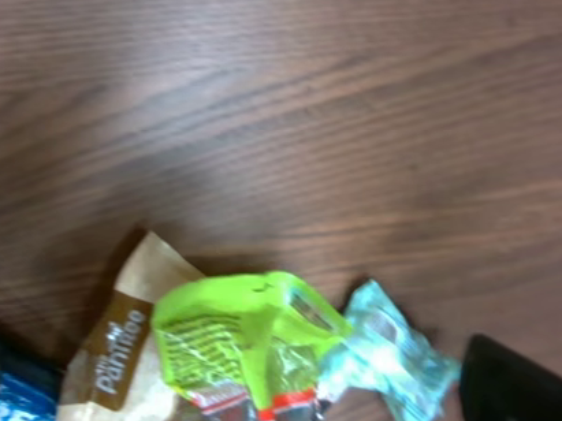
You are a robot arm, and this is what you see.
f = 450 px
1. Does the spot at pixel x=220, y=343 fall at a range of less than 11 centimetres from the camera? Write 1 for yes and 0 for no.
0
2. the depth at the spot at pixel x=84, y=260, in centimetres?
29.2 centimetres.
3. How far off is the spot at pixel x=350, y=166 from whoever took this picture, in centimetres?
34.2 centimetres.
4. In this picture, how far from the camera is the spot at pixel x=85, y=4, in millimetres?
259 millimetres.
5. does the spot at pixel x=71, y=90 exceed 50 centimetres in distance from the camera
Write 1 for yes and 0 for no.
0
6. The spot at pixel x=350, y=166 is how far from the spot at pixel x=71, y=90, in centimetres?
20.3 centimetres.
